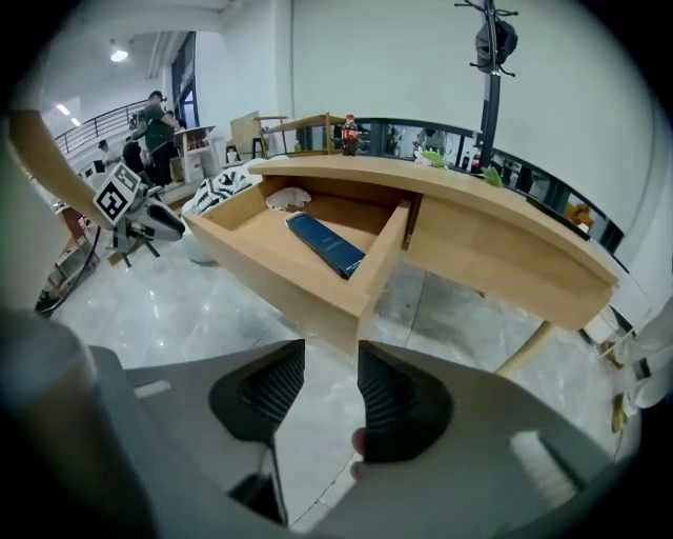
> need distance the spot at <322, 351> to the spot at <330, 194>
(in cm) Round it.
The spot at <322, 351> and the spot at <330, 194> are 43 cm apart.
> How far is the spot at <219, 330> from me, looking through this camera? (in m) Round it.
The spot at <219, 330> sits 0.46 m from the camera.
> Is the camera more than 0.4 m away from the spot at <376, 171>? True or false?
false
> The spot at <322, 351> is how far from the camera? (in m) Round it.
From the lens, the spot at <322, 351> is about 0.42 m away.
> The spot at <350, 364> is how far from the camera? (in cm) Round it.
The spot at <350, 364> has a depth from the camera of 39 cm.
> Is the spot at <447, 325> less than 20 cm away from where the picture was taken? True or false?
false
